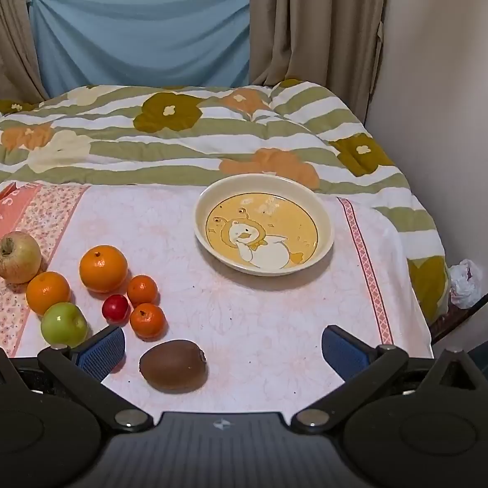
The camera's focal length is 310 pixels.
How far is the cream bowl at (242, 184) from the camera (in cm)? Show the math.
True size ≈ 19.5 cm
Opposite edges: (194, 224), (331, 224)
Apparent size = 331 − 194 = 137 px
Distance = focal length × true size ÷ apparent size = 310 × 19.5 ÷ 137 = 44.1 cm
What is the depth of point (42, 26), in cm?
108.8
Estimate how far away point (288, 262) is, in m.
0.403
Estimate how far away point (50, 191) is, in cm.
51.1
